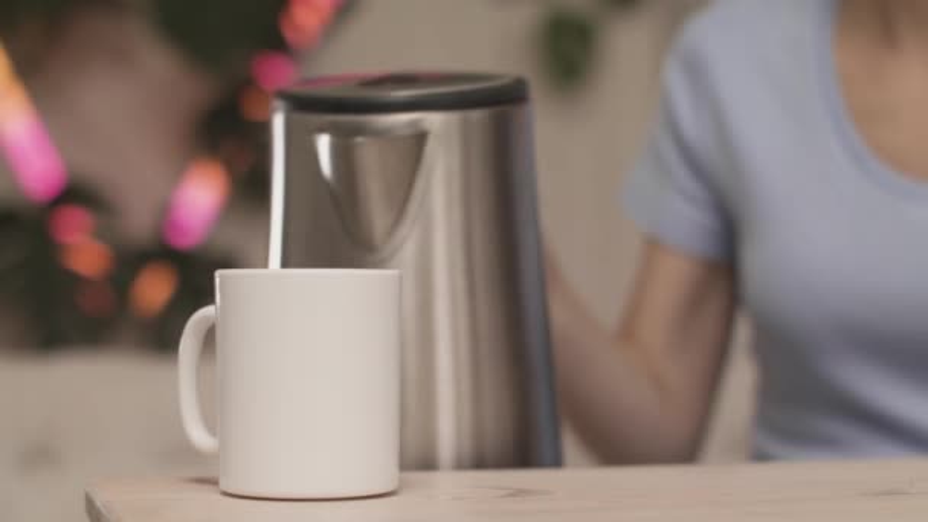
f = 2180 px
Compute the norm of the vector from the mug rim near x=307, y=272 to the stainless steel electric kettle near x=441, y=244.
1. 4 in 2. 8 in

2.

Along its longest axis, how long is the mug rim? Roughly is fine.

3 in.

What's the actual width across the white ceramic mug? Roughly is fine.

4 in.

What's the z-distance of the stainless steel electric kettle from the camera?
1. 24 in 2. 44 in

2.

Do you know how wide the stainless steel electric kettle is?
1. 6 in 2. 9 in 3. 16 in

1.

